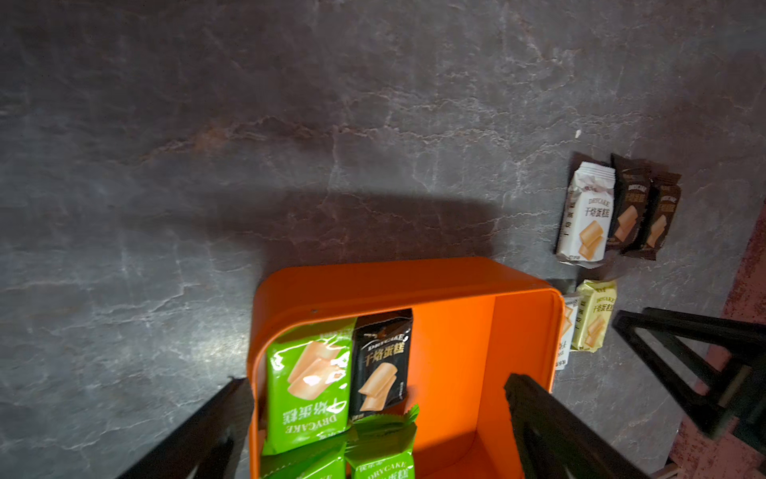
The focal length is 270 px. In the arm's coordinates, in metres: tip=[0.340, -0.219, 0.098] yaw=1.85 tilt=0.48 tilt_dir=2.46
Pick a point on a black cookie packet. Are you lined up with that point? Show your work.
Black cookie packet: at (383, 365)
Going straight down, the gripper lands at: (340, 317)
Gap right in the image ≈ 0.030 m
Gap up in the image ≈ -0.043 m
Image right, in the arm's axes = (cos(yaw), sin(yaw)) = (cos(1.85), sin(1.85)) = (-0.276, 0.961)
Image up, in the arm's axes = (-sin(yaw), cos(yaw)) = (-0.961, -0.276)
Move = gap right × image right + gap up × image up = 0.030 × (-0.276, 0.961) + (-0.043) × (-0.961, -0.276) = (0.033, 0.041) m
Target = tip + move = (0.340, -0.219) + (0.033, 0.041) = (0.373, -0.178) m
Length of the move = √(0.033² + 0.041²) = 0.053 m
Lined up (within 0.02 m)? 0.053 ≥ 0.02, so no
